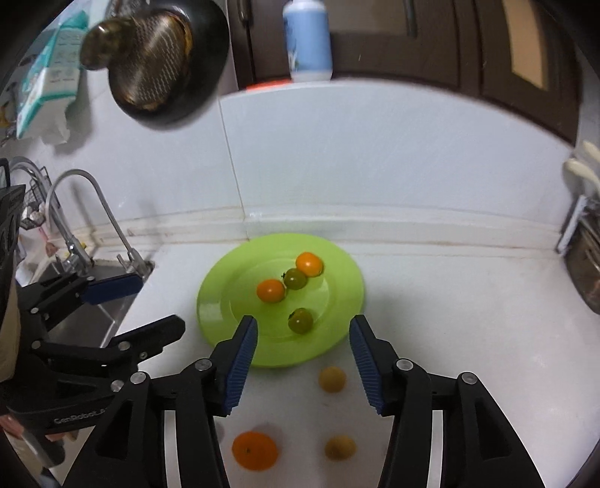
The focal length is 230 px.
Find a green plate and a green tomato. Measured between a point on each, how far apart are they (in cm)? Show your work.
Green plate: pixel (332, 295), depth ≈ 28.7 cm
Green tomato: pixel (300, 319), depth ≈ 24.4 cm
Gap across the image ≈ 4.4 cm
Depth gap = 28.7 − 24.4 = 4.3 cm
Distance = √(gap across the image² + depth gap²) = √(4.4² + 4.3²) = 6.2 cm
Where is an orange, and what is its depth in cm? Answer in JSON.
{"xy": [255, 449], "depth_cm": 14.0}
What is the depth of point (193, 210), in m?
0.386
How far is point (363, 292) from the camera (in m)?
0.273
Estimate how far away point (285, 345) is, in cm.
23.9
